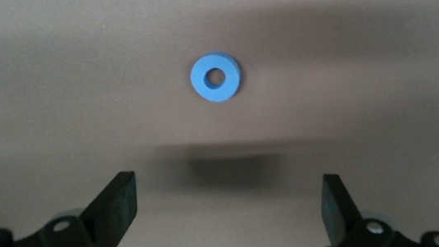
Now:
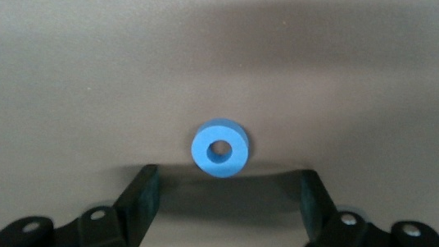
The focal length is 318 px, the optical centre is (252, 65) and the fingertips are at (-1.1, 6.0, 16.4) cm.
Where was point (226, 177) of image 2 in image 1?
[219, 102]
